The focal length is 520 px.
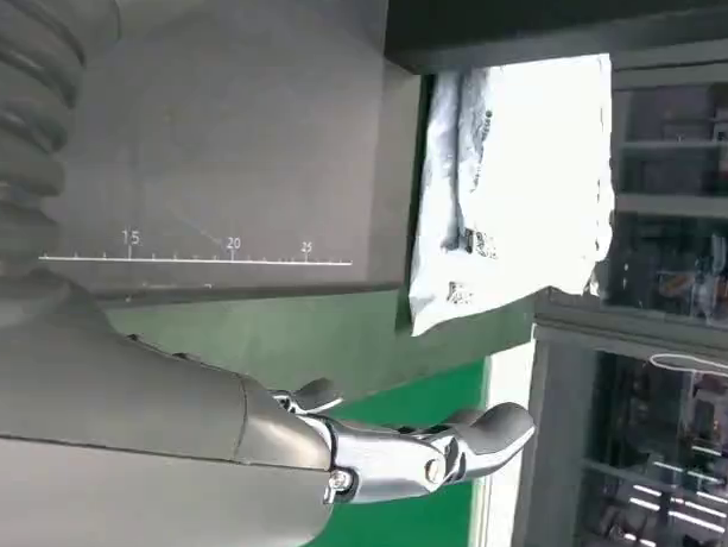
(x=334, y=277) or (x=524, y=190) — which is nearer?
(x=334, y=277)

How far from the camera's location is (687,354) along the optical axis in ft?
6.646

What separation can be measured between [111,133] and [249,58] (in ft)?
0.256

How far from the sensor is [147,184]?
21.6cm

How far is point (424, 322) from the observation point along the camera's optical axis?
17.43 inches

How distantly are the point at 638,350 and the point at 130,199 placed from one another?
2.391m

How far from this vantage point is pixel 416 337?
0.460m

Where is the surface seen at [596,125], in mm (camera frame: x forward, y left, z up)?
(488, -228, 145)

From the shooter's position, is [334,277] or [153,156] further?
[334,277]

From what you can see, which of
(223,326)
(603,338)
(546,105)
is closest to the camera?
(223,326)

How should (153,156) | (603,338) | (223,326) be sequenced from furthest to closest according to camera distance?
(603,338) → (223,326) → (153,156)

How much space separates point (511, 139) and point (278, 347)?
0.789 ft

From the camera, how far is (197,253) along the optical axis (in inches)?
9.39

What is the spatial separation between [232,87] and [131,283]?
3.91 inches

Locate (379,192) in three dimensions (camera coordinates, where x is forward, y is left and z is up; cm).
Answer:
(33.8, -1.1, 5.3)

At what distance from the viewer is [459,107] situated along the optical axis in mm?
401

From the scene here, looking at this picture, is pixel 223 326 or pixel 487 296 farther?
pixel 487 296

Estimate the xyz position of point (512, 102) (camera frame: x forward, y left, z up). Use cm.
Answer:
(38.9, -11.5, 13.1)

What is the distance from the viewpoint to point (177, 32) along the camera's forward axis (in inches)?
8.56

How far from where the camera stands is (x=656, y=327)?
2.203m

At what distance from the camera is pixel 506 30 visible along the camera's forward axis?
271 mm

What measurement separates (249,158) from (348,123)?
77mm

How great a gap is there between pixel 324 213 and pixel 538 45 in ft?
0.491
